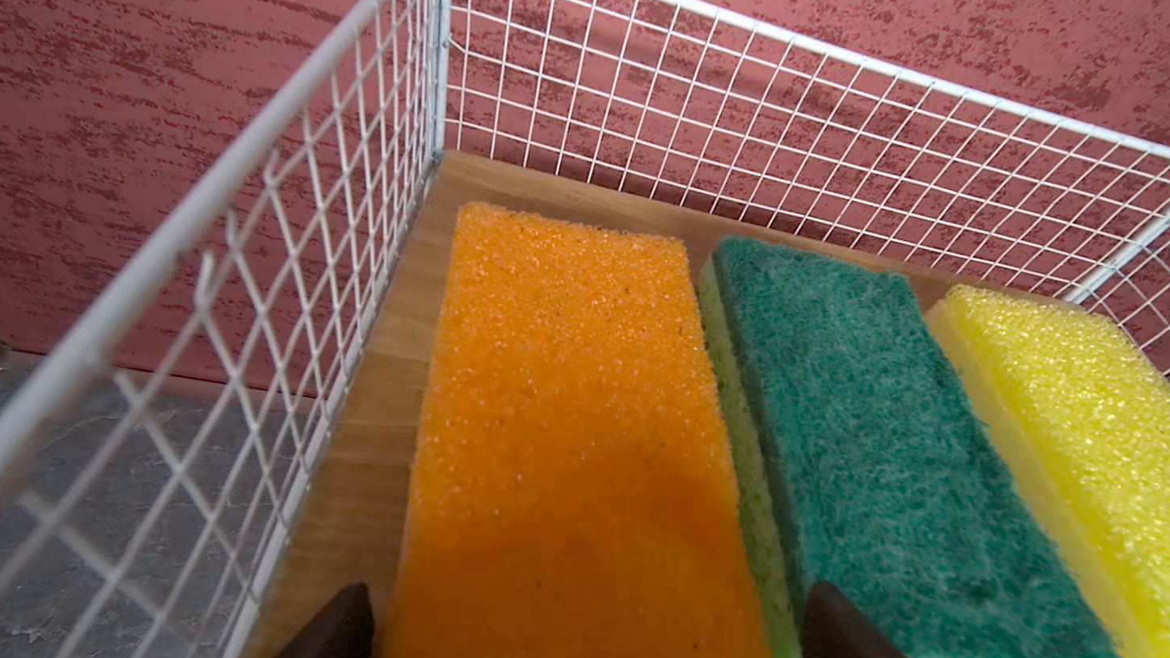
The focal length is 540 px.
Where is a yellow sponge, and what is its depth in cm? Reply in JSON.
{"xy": [1159, 559], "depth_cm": 13.2}
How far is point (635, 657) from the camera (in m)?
0.09
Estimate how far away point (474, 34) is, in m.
0.33
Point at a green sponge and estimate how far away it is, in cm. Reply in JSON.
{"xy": [876, 475], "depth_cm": 12.7}
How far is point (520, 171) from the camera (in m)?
0.21
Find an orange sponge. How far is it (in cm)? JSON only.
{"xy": [578, 612], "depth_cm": 8.8}
